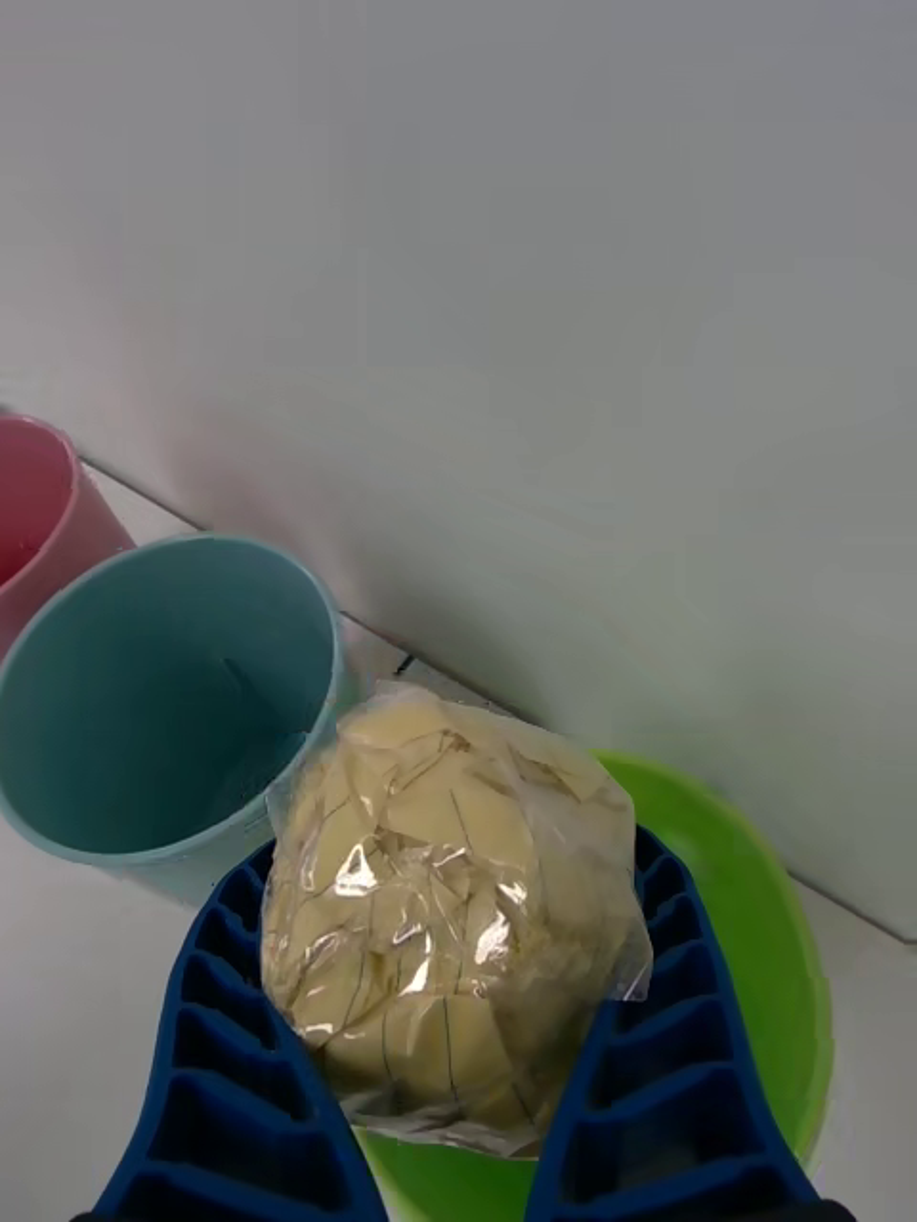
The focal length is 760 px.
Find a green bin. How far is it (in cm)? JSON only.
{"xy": [767, 995], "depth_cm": 28.0}
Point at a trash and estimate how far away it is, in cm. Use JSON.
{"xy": [442, 915], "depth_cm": 9.4}
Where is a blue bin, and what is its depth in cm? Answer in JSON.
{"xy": [161, 715], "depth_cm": 45.6}
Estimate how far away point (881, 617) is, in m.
0.287
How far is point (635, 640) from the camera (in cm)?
39.8
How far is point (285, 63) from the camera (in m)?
0.275
